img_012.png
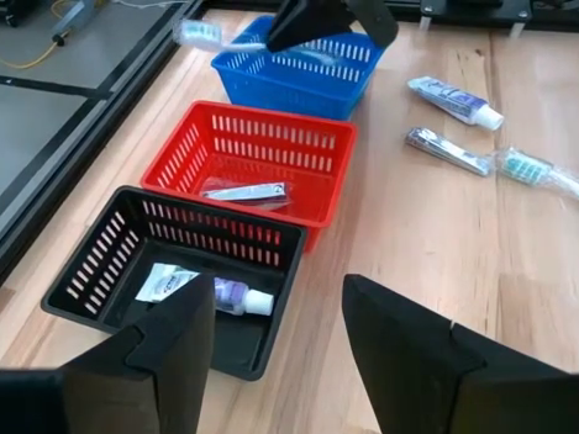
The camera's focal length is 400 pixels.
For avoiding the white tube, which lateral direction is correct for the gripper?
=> Left
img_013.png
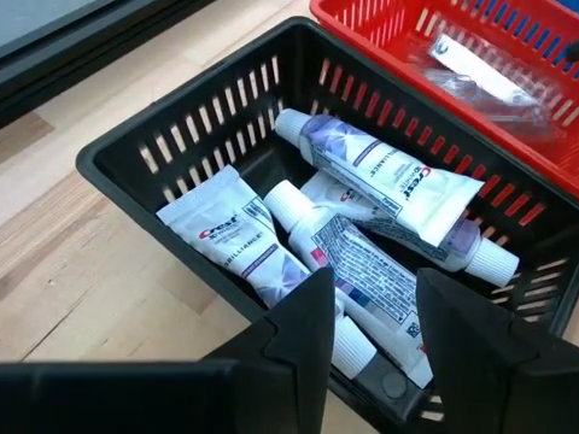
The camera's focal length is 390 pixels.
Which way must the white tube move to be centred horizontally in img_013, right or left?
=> Left
